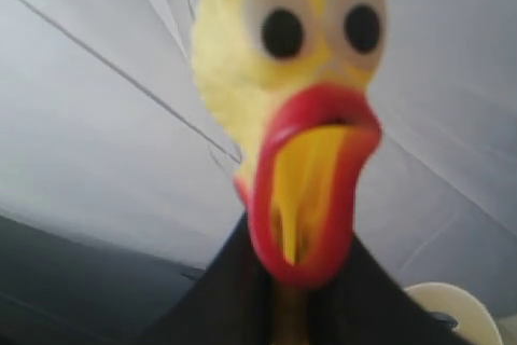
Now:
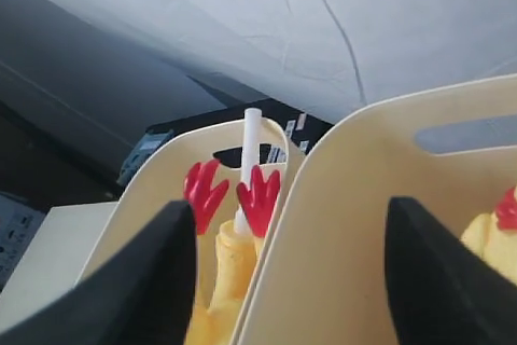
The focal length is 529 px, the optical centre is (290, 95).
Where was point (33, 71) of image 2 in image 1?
[29, 296]
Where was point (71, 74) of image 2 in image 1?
[67, 292]
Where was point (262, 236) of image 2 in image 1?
out of view
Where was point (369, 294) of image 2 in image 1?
out of view
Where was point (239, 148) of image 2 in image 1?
out of view
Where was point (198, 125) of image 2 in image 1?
hidden
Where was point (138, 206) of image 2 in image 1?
out of view
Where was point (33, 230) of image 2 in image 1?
out of view
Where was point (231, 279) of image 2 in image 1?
out of view
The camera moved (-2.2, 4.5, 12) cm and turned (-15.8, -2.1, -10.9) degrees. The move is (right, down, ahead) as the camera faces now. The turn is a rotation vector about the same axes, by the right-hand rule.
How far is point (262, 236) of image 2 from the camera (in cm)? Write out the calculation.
Same point in image 1: out of view, so can't triangulate
Depth ≈ 29.8 cm
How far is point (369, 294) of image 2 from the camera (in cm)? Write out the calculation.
Same point in image 1: out of view, so can't triangulate
Depth ≈ 31.8 cm
